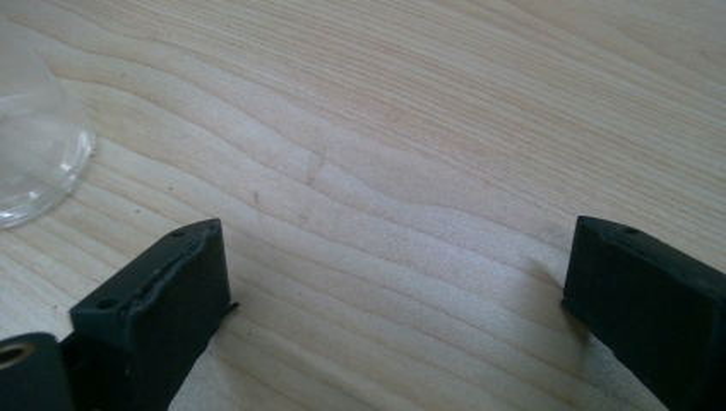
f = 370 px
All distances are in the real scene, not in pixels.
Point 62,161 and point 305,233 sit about 3.2 in from each other.
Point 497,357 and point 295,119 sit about 3.7 in from each other.
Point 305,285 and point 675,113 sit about 5.4 in from each other.
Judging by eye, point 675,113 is 5.0 in from the camera.
